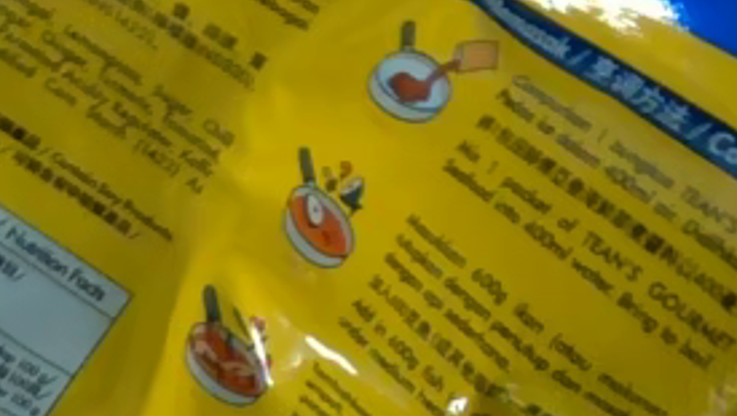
How far into the scene is point (167, 272), counting from the camera? [metres] Number only. 0.09
depth of point (657, 114)
[metres] Number only. 0.07
Report the depth value at point (9, 288). [metres] Number only. 0.10
How far into the scene is point (531, 165), counting from the camera? [metres] Number only. 0.08
